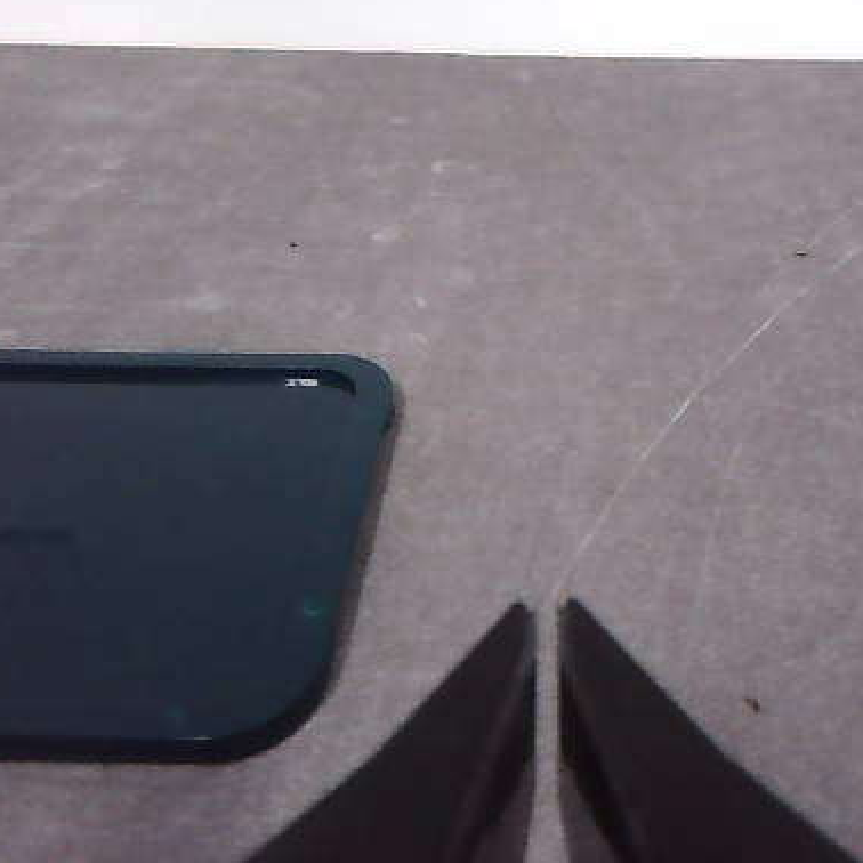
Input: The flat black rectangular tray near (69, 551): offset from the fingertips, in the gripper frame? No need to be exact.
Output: 13 cm left, then 8 cm down, then 15 cm forward
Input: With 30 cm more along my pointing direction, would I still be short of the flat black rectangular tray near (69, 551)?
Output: nope
